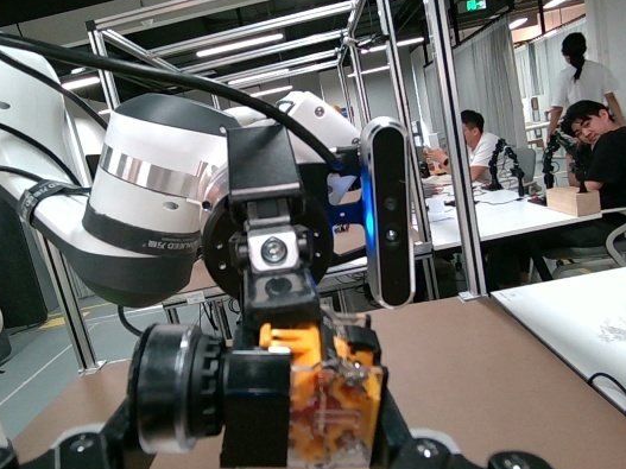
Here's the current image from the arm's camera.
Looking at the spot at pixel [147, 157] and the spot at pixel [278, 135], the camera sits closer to the spot at pixel [278, 135].
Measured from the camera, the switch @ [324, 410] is 0.121 metres away.
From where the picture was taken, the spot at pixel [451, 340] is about 1.084 metres away.
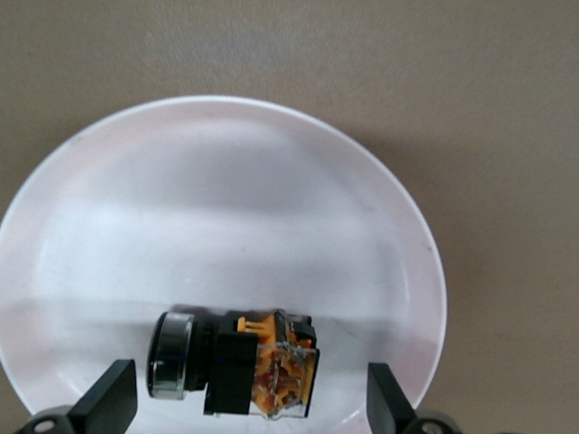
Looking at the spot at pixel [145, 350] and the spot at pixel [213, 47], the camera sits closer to the spot at pixel [213, 47].
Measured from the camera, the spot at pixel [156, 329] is 0.158 metres away.
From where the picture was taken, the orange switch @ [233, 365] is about 0.152 metres away.
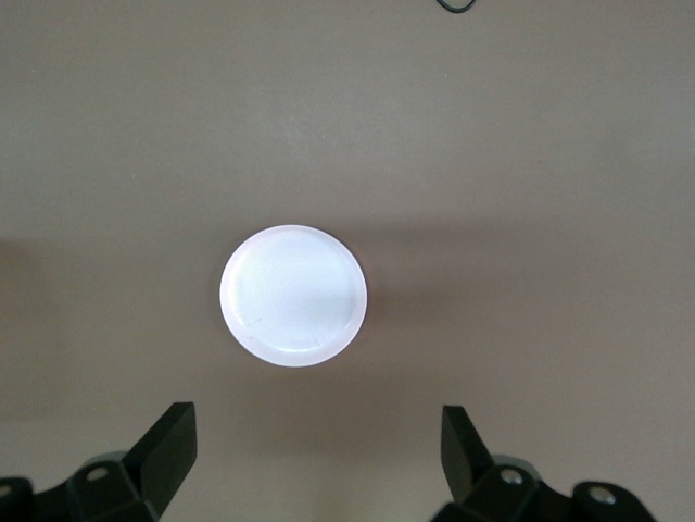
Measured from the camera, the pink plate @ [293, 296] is 0.545 metres away.
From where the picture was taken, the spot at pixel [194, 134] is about 0.510 metres away.
